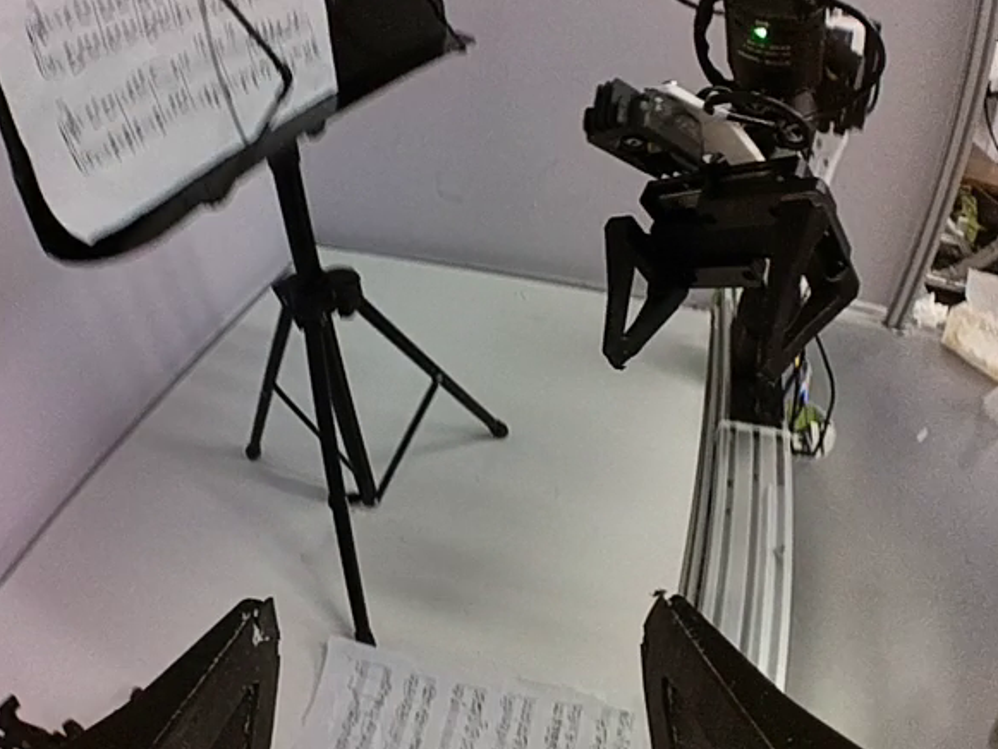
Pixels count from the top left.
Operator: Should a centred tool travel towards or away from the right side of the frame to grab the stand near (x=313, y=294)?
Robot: Away from
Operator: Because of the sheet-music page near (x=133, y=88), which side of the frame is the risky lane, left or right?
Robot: Left
